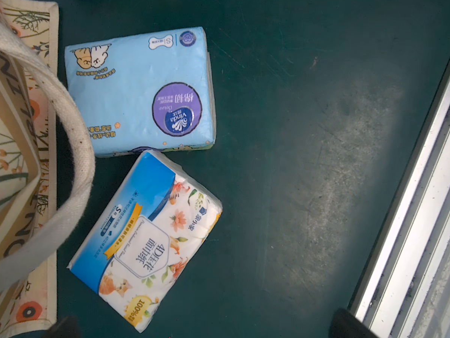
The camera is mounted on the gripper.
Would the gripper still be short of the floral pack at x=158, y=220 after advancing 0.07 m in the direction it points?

Yes

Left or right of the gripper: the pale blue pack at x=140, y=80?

Going by the photo, left.

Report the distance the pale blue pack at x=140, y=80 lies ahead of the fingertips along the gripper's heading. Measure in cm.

That'd be 18.0 cm.

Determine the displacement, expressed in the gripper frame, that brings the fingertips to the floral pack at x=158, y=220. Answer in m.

Go 0.038 m left, 0.047 m down and 0.111 m forward.

